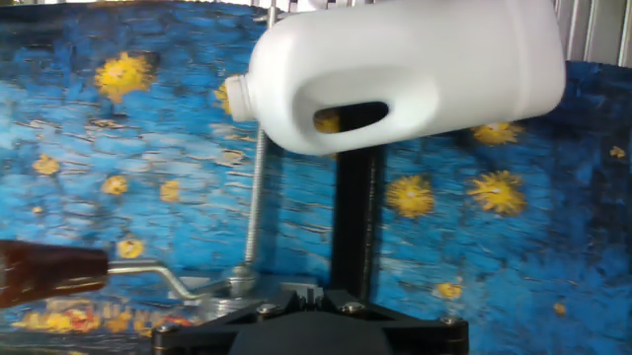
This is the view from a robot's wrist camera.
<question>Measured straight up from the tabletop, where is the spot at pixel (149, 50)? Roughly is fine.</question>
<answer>Approximately 0 cm</answer>
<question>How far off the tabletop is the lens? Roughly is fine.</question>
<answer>Approximately 48 cm</answer>
